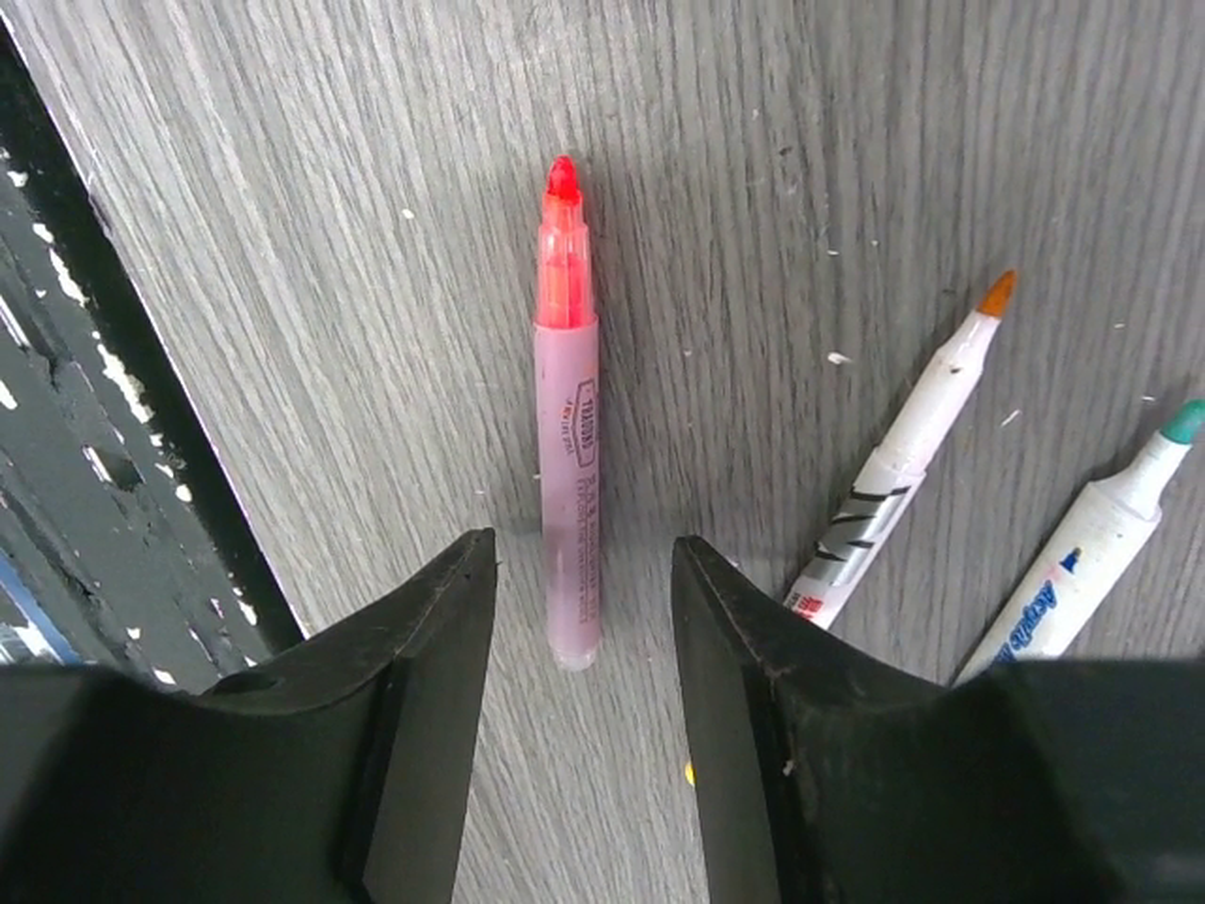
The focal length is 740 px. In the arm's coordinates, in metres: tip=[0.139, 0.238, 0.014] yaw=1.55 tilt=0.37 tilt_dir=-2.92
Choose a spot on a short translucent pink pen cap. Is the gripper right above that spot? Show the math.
Short translucent pink pen cap: at (567, 302)
Going straight down, the gripper lands at: (581, 549)
Offset right in the image ≈ -0.001 m
Offset up in the image ≈ 0.052 m
Image right, in the arm's axes = (cos(yaw), sin(yaw)) = (cos(1.55), sin(1.55)) = (0.021, 1.000)
Image up, in the arm's axes = (-sin(yaw), cos(yaw)) = (-1.000, 0.021)
Move = offset right × image right + offset up × image up = -0.001 × (0.021, 1.000) + 0.052 × (-1.000, 0.021) = (-0.052, 0.000) m
New position = tip + move = (0.139, 0.238) + (-0.052, 0.000) = (0.087, 0.238) m
Length of the move = √((-0.052)² + 0.000²) = 0.052 m
Lined up (within 0.02 m)? 0.052 ≥ 0.02, so no
